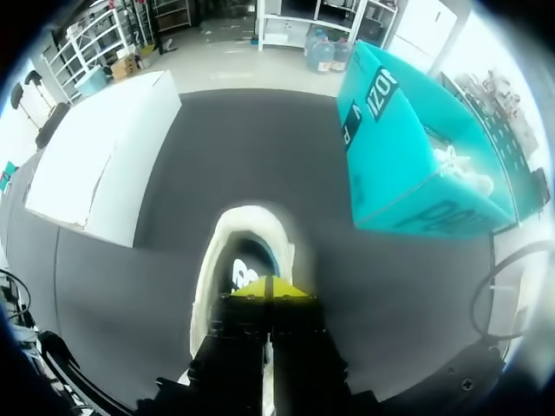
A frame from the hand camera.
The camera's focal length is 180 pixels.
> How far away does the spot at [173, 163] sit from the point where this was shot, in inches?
10.0 in
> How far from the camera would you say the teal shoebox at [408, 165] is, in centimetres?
12.6 cm
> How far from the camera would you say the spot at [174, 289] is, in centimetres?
19.5 cm
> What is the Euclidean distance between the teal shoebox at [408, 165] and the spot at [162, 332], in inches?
13.4 in
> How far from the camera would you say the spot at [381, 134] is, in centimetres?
16.6 cm
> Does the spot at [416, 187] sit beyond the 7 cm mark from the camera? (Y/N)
Y
